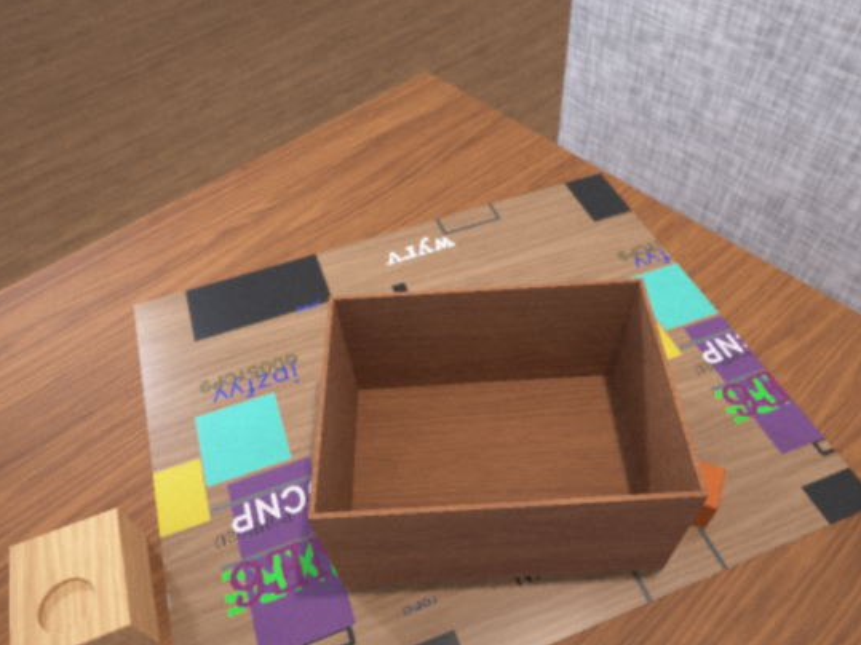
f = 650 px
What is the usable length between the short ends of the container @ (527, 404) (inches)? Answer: 6.6
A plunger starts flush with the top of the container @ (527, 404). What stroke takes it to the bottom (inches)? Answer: 3.4
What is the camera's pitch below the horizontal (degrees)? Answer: 49
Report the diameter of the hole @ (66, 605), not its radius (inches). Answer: 1.1
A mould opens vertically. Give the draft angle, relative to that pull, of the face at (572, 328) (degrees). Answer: 0
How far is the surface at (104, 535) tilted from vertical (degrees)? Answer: 90
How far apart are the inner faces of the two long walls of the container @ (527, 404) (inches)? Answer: 5.0
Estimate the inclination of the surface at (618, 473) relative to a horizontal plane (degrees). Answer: 0
